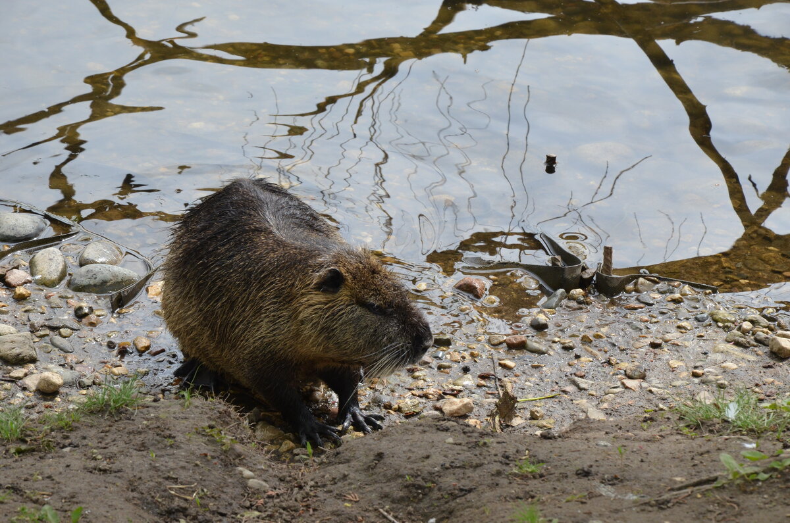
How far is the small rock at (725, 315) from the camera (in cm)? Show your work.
Edge pixels: (709, 315), (737, 319)
Physical size ≈ 19.1 cm
Apparent size = √((737 − 709)² + (319 − 315)²) = 28 px
Focal length ≈ 760 px
Distance from the camera = focal length × physical size / apparent size = 760 × 19.1 / 28 = 518.4 cm
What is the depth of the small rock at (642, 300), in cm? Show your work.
Edge pixels: (624, 307), (654, 299)
Physical size ≈ 22.1 cm
Apparent size = √((654 − 624)² + (307 − 299)²) = 31 px
Distance from the camera = focal length × physical size / apparent size = 760 × 22.1 / 31 = 541.8 cm
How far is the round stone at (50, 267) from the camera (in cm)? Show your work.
Edge pixels: (49, 247), (49, 287)
Physical size ≈ 28.1 cm
Apparent size = 287 − 247 = 40 px
Distance from the camera = focal length × physical size / apparent size = 760 × 28.1 / 40 = 533.9 cm
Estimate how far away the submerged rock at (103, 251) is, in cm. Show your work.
Edge pixels: (78, 257), (123, 255)
Physical size ≈ 32.5 cm
Apparent size = √((123 − 78)² + (257 − 255)²) = 45 px
Distance from the camera = focal length × physical size / apparent size = 760 × 32.5 / 45 = 548.9 cm
